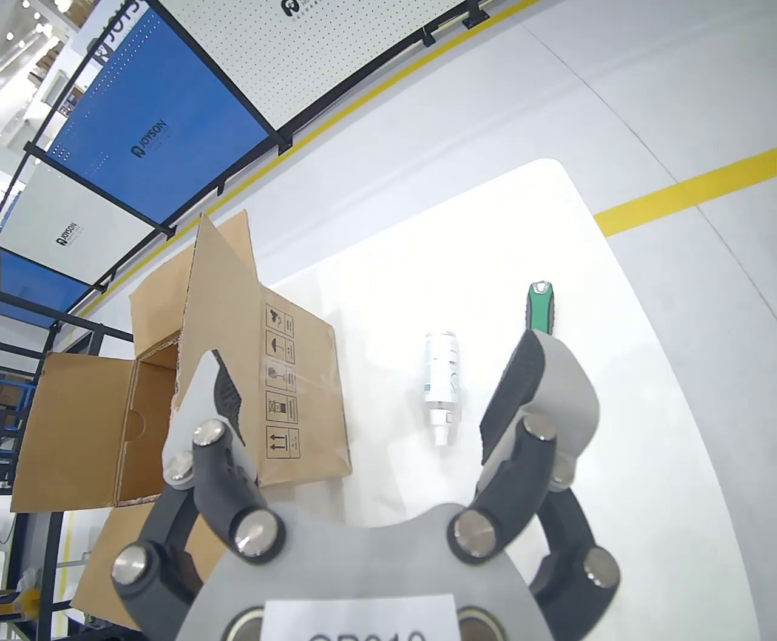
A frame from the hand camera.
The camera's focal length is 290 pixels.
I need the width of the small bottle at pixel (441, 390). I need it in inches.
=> 1.5
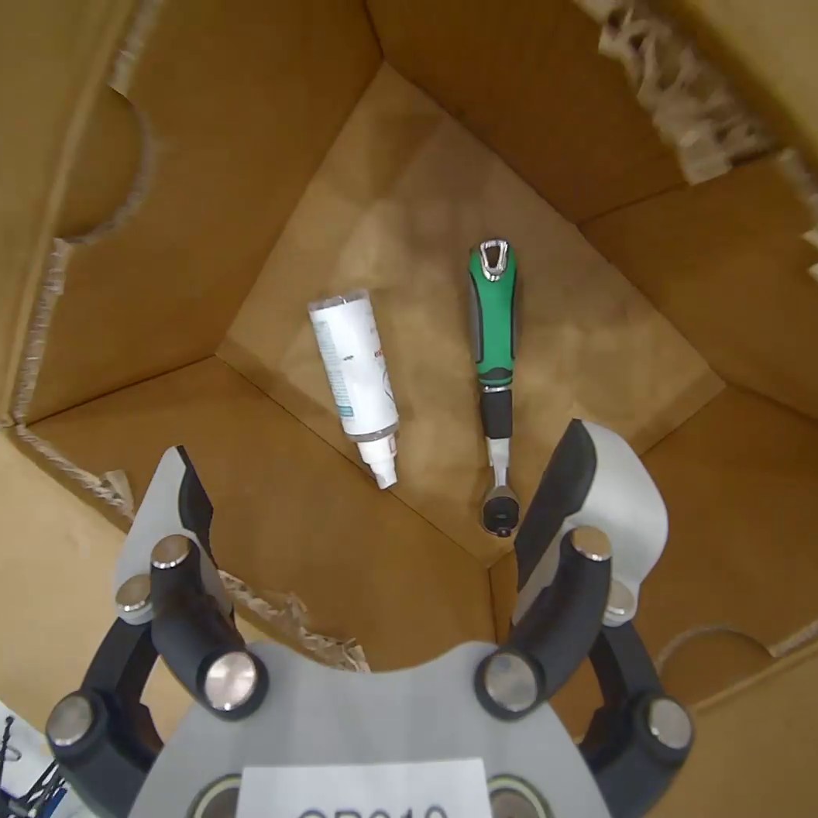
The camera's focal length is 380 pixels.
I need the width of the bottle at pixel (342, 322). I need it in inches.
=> 1.5
